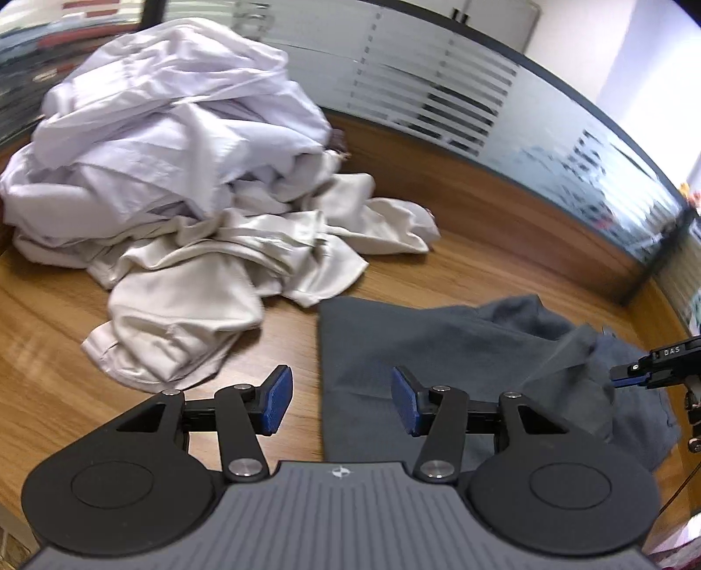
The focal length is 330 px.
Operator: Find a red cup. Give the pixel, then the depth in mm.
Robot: I'd need a view that shows the red cup, and this one doesn't.
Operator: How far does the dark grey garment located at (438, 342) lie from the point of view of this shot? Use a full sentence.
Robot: Judging by eye, the dark grey garment located at (438, 342) is 336mm from the camera.
